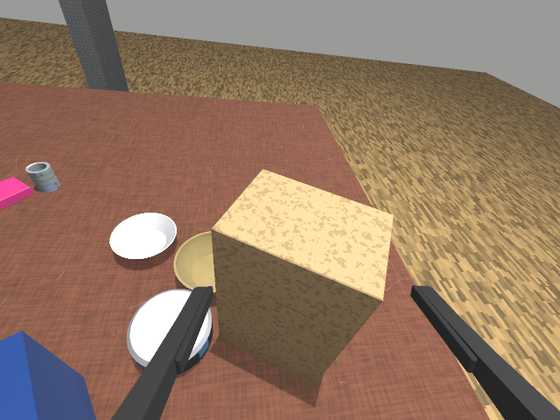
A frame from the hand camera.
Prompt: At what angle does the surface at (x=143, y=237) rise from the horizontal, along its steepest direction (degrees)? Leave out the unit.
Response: 0

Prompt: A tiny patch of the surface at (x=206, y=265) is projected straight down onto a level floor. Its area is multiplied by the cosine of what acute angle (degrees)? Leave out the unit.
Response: 0

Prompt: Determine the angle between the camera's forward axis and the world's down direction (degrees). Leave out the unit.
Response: 47

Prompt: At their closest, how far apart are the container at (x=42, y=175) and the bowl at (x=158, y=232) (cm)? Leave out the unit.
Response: 16.7

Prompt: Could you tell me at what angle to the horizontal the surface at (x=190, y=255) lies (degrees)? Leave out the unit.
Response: 56

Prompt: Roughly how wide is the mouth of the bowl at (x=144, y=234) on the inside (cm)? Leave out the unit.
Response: 8.2

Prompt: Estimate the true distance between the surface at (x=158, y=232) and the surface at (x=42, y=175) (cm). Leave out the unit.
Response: 21.2

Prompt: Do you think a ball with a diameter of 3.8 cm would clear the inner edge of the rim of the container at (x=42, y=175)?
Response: No.

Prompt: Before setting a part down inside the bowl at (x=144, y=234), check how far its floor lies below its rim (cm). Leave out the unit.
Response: 1.9

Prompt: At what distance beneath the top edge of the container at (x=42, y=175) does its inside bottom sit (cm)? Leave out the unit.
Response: 3.3

